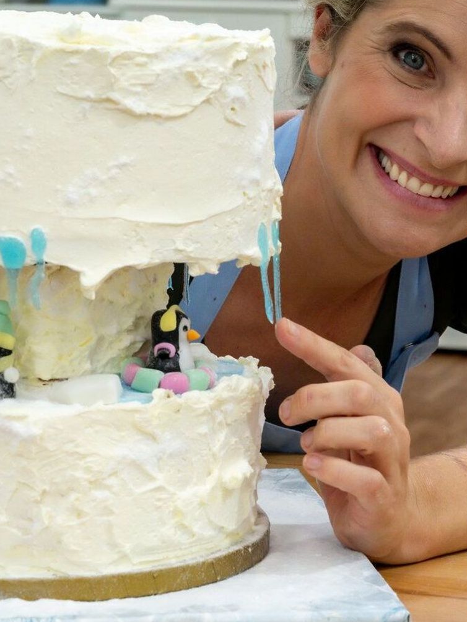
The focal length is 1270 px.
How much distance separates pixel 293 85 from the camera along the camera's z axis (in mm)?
2023

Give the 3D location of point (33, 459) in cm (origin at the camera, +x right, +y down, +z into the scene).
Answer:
(-16, 12, 103)

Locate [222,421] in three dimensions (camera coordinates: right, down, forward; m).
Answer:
(-0.01, 0.10, 1.11)

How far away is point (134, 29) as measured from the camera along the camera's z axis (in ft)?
3.48

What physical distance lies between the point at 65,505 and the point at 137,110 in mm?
327

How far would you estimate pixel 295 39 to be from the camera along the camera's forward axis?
3.88m

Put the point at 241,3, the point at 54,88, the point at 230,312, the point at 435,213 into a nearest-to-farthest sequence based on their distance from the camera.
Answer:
1. the point at 54,88
2. the point at 435,213
3. the point at 230,312
4. the point at 241,3

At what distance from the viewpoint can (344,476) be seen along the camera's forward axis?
1.09 metres

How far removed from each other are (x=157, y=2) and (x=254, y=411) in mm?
3114

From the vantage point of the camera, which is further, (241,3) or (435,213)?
(241,3)

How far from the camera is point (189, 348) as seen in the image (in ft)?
3.78

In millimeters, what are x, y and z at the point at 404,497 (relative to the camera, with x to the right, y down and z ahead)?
(153, 166, 1127)

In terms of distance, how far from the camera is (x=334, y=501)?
116 centimetres

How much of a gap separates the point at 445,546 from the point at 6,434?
17.2 inches

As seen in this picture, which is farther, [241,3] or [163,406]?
[241,3]

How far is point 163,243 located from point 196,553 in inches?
10.8

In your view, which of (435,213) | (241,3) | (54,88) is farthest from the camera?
(241,3)

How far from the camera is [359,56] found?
4.45 feet

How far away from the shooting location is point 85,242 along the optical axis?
3.32ft

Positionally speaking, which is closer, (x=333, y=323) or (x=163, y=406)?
(x=163, y=406)

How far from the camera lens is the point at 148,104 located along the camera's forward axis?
101cm

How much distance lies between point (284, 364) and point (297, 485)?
11.1 inches

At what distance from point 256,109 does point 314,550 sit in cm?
41
